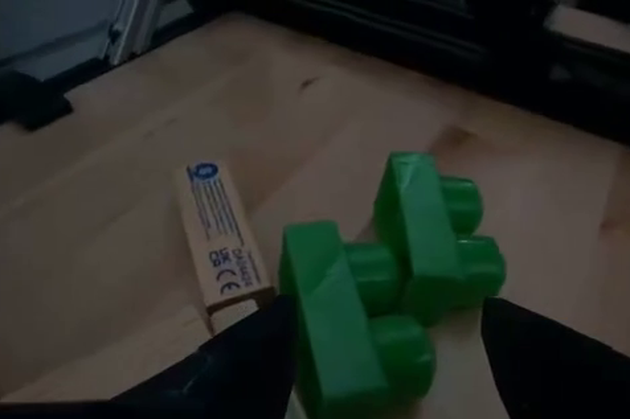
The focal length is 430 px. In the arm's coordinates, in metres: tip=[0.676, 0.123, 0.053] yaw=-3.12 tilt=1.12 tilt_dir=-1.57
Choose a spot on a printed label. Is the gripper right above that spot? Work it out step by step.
Printed label: pixel (215, 251)
Going straight down, the gripper lands at: (388, 348)
Offset right in the picture ≈ -0.063 m
Offset up in the picture ≈ 0.047 m
Picture right, in the arm's axes = (cos(yaw), sin(yaw)) = (cos(-3.12), sin(-3.12)) = (-1.000, -0.022)
Picture up, in the arm's axes = (-sin(yaw), cos(yaw)) = (0.022, -1.000)
Move = offset right * picture right + offset up * picture up = -0.063 * (-1.000, -0.022) + 0.047 * (0.022, -1.000) = (0.064, -0.046) m
Goal = tip + move = (0.676, 0.123) + (0.064, -0.046) = (0.740, 0.077) m
Length of the move = sqrt(0.064^2 + (-0.046)^2) = 0.079 m
Lined up (within 0.02 m)? 0.079 >= 0.02, so no
